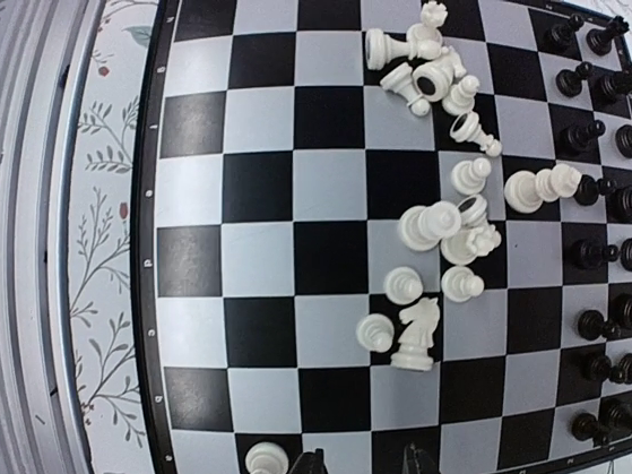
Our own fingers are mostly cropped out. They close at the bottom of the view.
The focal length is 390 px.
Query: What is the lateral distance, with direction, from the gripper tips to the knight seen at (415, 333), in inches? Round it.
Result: 1 inch to the right.
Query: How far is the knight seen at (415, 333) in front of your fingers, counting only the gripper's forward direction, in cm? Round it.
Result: About 7 centimeters.
